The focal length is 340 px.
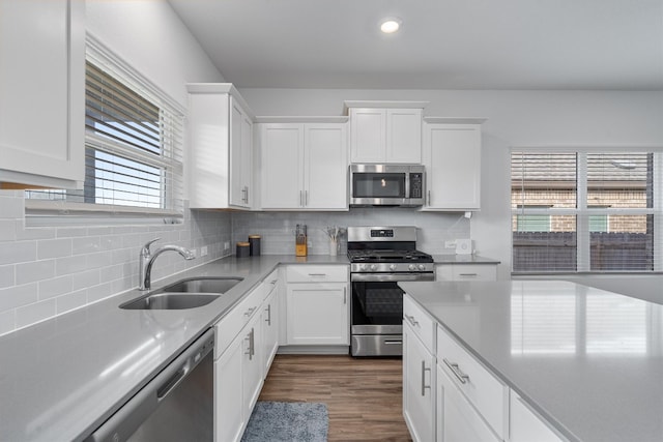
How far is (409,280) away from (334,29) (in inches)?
85.6

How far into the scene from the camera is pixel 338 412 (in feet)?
7.28

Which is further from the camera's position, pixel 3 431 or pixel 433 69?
pixel 433 69

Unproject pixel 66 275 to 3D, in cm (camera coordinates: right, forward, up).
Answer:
(-107, 137, -22)

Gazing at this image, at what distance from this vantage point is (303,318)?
10.3 feet

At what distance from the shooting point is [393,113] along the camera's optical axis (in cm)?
333

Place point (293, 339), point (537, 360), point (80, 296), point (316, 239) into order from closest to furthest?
point (537, 360), point (80, 296), point (293, 339), point (316, 239)

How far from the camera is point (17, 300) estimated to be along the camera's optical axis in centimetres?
115

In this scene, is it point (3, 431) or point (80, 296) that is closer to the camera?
point (3, 431)

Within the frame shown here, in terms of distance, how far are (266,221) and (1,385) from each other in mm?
2970

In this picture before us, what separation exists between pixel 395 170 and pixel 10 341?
9.56 feet

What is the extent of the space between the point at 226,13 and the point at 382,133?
167 cm

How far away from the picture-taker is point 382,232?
3695 millimetres

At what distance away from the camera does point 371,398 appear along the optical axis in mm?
2395

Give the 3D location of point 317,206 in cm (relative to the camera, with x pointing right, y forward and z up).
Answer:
(-14, 339, 14)

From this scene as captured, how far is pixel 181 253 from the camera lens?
1.71 m

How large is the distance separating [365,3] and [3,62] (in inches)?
84.3

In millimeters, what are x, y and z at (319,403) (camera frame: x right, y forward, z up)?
(-81, 2316, -1242)

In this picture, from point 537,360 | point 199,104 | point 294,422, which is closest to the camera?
point 537,360

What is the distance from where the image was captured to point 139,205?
203 cm

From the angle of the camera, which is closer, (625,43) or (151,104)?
(151,104)

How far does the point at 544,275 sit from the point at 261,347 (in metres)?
3.21

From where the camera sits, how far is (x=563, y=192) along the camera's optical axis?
382 centimetres
